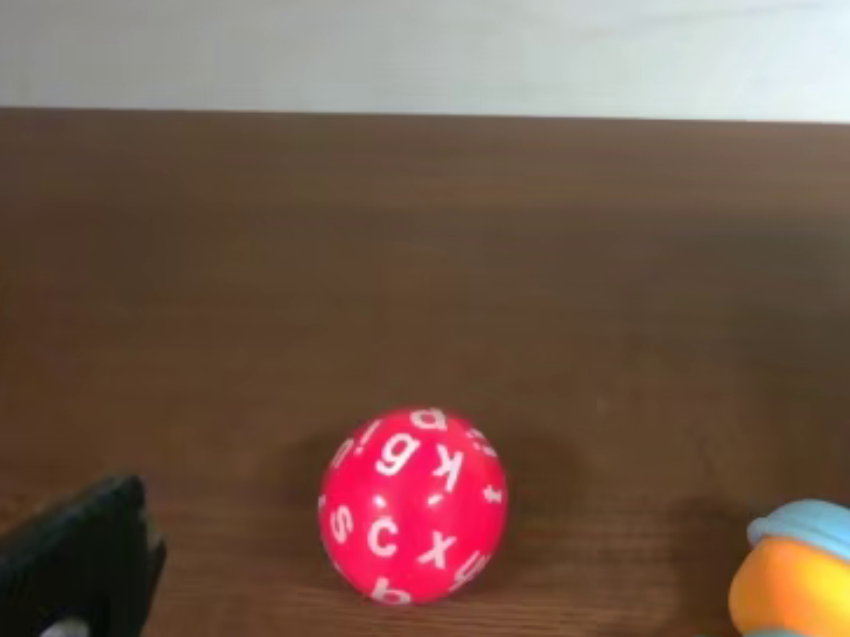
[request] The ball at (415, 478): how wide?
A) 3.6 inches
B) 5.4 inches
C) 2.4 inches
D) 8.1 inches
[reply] C
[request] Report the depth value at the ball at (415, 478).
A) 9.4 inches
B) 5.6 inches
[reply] A
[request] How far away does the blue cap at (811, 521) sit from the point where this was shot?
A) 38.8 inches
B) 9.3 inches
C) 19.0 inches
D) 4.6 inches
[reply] B
